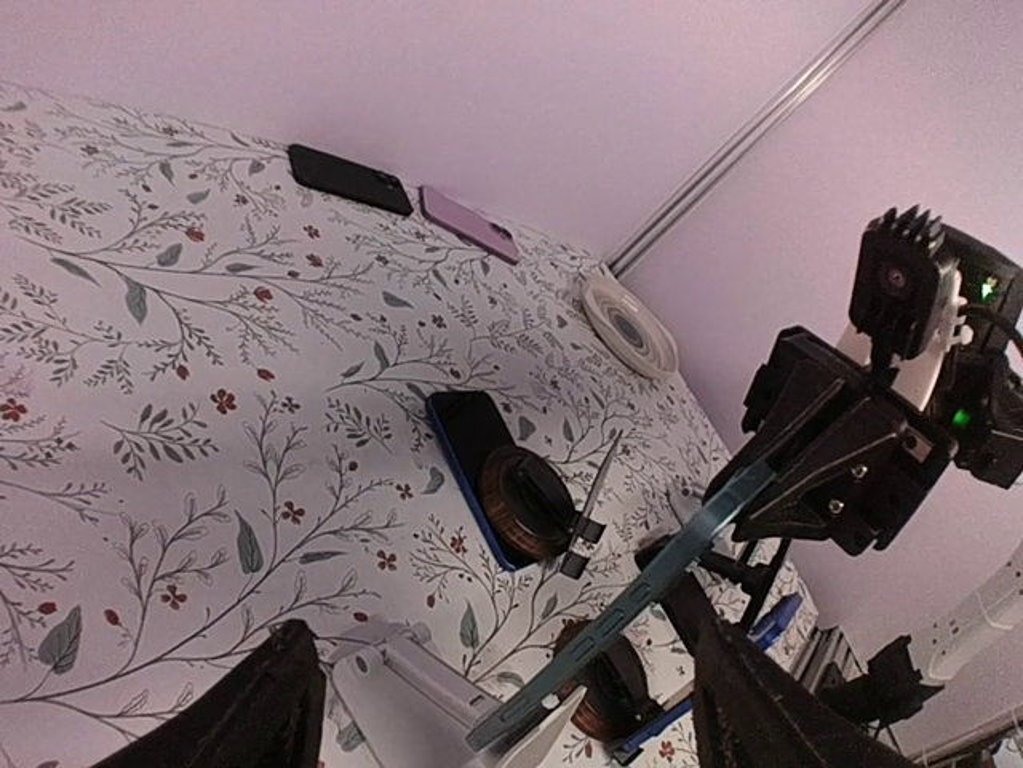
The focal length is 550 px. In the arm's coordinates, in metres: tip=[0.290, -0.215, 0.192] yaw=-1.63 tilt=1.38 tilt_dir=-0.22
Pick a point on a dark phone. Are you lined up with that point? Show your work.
Dark phone: at (467, 420)
Where the gripper would land, going straight down: (246, 744)
Error right in the image ≈ 0.096 m
Error up in the image ≈ 0.262 m
Image right, in the arm's axes = (cos(yaw), sin(yaw)) = (cos(-1.63), sin(-1.63)) = (-0.059, -0.998)
Image up, in the arm's axes = (-sin(yaw), cos(yaw)) = (0.998, -0.059)
Move = error right × image right + error up × image up = 0.096 × (-0.059, -0.998) + 0.262 × (0.998, -0.059) = (0.256, -0.111) m
New position = tip + move = (0.290, -0.215) + (0.256, -0.111) = (0.546, -0.326) m
Length of the move = √(0.256² + (-0.111)²) = 0.279 m
Lined up (within 0.02 m)? 0.279 ≥ 0.02, so no
